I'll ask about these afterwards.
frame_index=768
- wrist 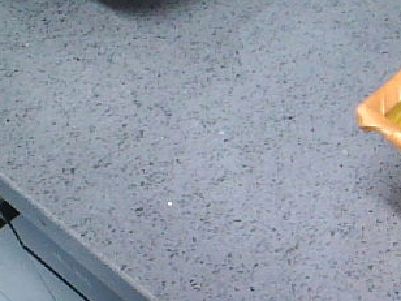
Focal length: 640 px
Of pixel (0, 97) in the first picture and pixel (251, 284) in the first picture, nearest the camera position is pixel (251, 284) in the first picture.
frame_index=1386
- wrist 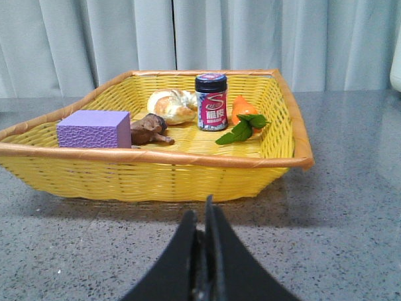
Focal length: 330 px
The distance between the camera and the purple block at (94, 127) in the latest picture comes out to 322 mm.
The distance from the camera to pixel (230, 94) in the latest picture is 598 mm.
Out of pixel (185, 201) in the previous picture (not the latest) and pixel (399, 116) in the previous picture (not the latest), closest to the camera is pixel (399, 116) in the previous picture (not the latest).
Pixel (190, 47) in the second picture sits 731 mm from the camera.
